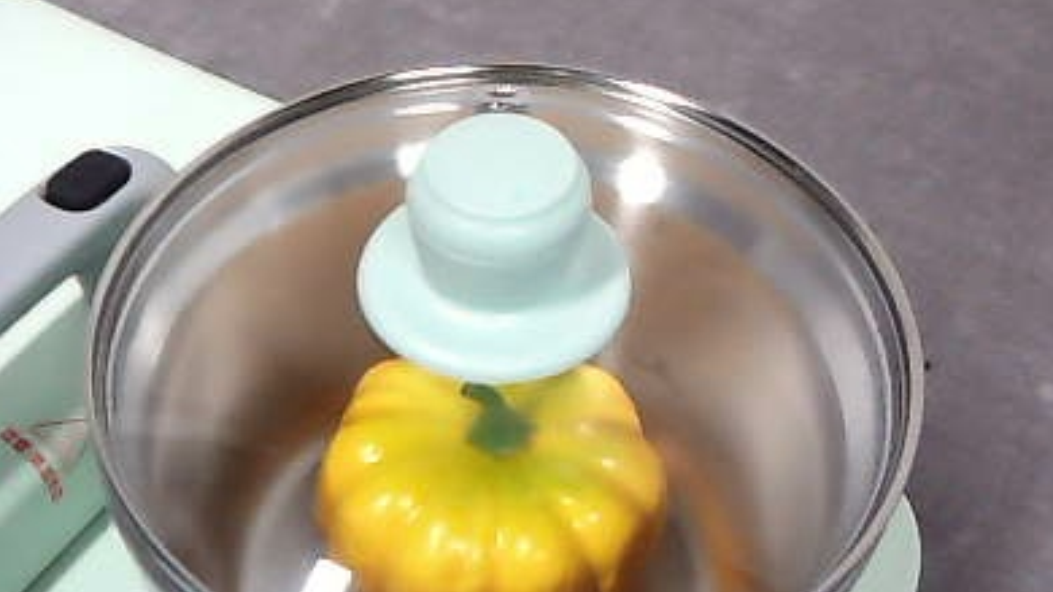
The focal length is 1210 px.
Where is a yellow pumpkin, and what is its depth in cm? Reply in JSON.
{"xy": [490, 512], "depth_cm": 26.1}
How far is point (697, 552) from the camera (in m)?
0.28
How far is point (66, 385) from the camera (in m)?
0.30
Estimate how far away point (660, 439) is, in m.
0.28
